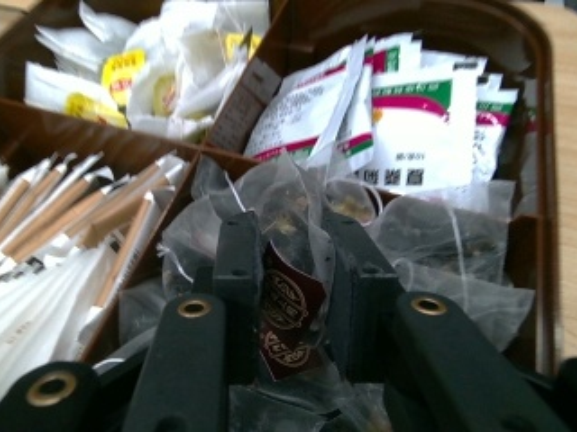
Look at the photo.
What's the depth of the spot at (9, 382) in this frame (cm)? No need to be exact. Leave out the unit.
11
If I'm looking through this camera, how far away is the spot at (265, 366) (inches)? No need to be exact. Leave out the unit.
4
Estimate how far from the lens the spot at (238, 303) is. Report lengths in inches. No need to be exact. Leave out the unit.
3
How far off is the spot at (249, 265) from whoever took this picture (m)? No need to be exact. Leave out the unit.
0.08
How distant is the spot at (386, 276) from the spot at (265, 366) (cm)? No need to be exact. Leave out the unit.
4
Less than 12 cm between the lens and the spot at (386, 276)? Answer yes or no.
Yes
